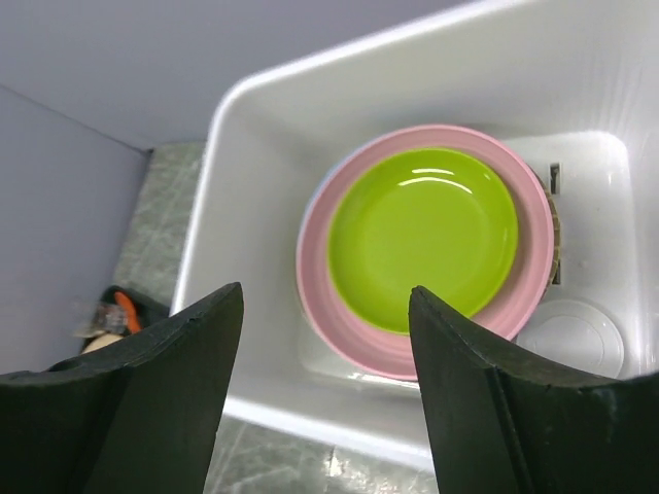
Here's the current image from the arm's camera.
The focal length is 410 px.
would 3 inches of forward travel leave the gripper short of the green plate at (428, 218)
Return a boolean.
=> True
what is distance of the pink plate at (381, 352) to the camera
No need to be exact.
=> 12 inches.
Relative to the gripper, is the green plate at (428, 218) on the left? Return a boolean.
=> False
